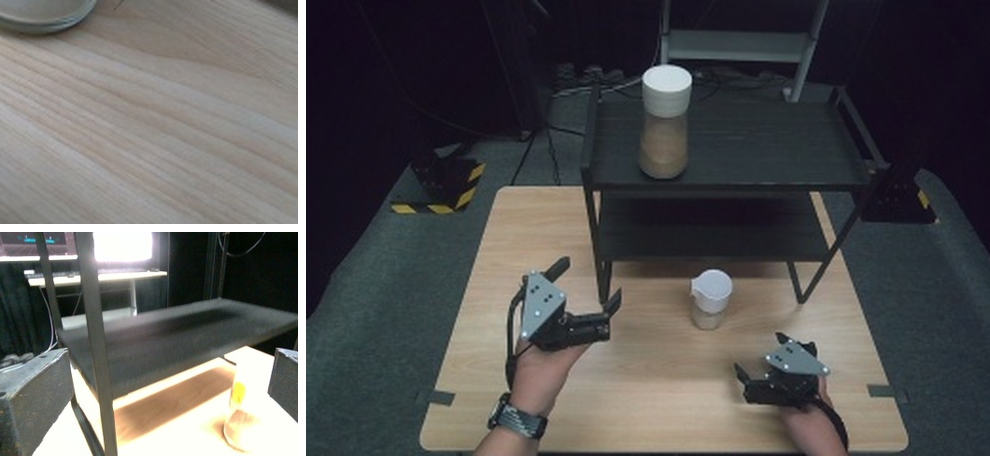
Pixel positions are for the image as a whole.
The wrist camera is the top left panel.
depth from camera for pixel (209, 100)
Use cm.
The depth is 19.9 centimeters.
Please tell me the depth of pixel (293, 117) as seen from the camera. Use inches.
The camera is 8.2 inches from pixel (293, 117).
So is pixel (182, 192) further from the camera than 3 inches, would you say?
Yes.
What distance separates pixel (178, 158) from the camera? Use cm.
Somewhere near 17.1 centimeters.
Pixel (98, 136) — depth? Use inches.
That's 6.5 inches.
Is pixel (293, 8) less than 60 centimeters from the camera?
Yes.
